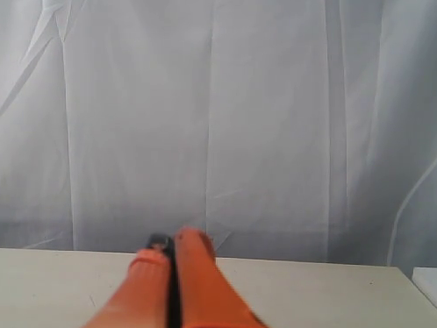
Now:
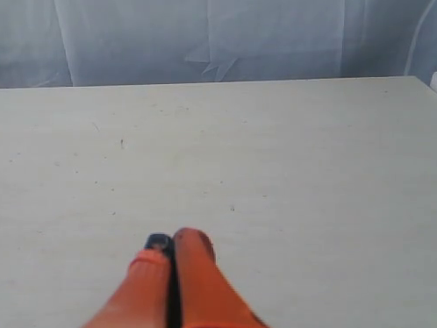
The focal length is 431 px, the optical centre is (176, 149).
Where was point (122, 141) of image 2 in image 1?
hidden
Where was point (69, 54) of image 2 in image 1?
[75, 216]
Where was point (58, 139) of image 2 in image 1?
[54, 313]
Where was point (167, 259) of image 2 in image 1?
on the gripper
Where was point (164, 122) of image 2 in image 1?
hidden
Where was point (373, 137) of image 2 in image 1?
out of view
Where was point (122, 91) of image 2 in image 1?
[121, 260]
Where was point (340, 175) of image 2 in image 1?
out of view
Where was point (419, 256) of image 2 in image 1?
out of view
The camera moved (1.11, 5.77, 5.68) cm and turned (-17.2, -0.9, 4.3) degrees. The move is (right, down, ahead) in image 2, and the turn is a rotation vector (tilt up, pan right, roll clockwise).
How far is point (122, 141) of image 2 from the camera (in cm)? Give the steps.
Same point in image 1: hidden, so can't triangulate
Depth by eye ≈ 52.6 cm
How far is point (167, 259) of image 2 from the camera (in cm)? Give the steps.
Same point in image 1: it moves with the camera, so can't triangulate
Depth by eye ≈ 9.8 cm
